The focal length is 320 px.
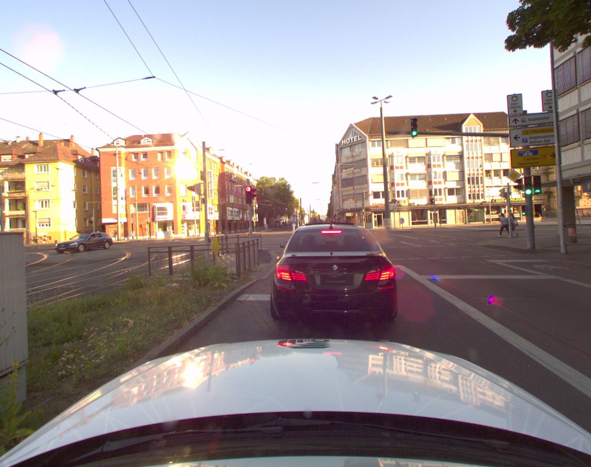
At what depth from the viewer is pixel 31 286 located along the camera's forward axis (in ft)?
8.83

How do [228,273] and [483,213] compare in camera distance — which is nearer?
[228,273]

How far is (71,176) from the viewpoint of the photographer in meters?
60.7

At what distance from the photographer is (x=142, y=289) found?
24.4 ft

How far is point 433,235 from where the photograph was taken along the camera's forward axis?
24.7 metres

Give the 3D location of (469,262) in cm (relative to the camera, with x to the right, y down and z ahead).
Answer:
(581, 95, 1047)

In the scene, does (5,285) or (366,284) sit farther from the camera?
(366,284)

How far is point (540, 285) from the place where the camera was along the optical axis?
22.3ft

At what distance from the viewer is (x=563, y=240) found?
462 inches

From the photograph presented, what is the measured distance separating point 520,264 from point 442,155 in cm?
5201

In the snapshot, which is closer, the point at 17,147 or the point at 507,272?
the point at 507,272

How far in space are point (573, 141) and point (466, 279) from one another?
16061 mm

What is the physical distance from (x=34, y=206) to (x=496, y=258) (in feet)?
235

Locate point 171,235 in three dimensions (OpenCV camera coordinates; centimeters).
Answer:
(-2372, 21, 6073)

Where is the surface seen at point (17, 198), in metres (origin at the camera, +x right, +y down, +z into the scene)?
(-50.22, -6.43, 57.55)

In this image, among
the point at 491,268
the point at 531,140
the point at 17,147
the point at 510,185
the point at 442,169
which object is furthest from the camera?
the point at 17,147

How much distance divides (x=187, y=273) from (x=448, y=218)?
184 ft

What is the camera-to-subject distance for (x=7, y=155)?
200ft

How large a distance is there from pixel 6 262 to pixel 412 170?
5985 centimetres

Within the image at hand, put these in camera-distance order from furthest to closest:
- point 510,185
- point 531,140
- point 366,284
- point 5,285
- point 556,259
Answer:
point 510,185 > point 531,140 > point 556,259 > point 366,284 > point 5,285

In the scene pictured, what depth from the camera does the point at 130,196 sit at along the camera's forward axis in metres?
59.0

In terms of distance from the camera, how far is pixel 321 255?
162 inches

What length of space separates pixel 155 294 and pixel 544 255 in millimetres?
13130
